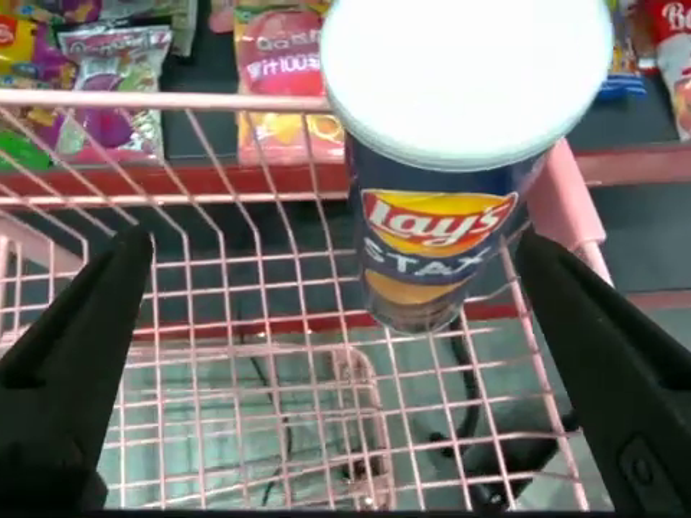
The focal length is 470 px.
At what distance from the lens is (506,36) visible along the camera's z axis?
115 millimetres

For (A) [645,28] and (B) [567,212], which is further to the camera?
(A) [645,28]

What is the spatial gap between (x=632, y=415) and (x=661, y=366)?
0.011 metres

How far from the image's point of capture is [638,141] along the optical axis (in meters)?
0.489

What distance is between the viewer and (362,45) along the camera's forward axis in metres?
0.116

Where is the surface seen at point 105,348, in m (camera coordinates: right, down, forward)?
(-0.051, 0.019, 0.095)

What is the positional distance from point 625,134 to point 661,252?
0.518 meters

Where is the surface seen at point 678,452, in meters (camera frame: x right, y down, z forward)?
(0.052, 0.030, 0.077)

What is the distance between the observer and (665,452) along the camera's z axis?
8.0cm

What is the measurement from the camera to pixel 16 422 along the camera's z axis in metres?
0.068

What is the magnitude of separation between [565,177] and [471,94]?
12.2cm

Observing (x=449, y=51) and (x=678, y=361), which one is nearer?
(x=678, y=361)

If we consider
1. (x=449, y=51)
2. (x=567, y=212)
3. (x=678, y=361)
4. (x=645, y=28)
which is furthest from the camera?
(x=645, y=28)

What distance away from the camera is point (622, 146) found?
1.590ft

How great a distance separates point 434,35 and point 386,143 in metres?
0.030

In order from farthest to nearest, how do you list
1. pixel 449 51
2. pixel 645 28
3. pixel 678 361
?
pixel 645 28
pixel 449 51
pixel 678 361

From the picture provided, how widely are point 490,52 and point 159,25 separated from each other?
43.6 centimetres

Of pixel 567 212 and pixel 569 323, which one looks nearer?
pixel 569 323

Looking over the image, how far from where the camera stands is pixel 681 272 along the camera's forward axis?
0.900 meters

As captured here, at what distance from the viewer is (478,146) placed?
0.356 feet

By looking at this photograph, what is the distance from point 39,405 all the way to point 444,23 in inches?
4.66

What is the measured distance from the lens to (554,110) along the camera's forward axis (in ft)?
0.359

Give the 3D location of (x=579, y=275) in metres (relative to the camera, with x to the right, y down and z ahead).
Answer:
(0.052, 0.004, 0.110)
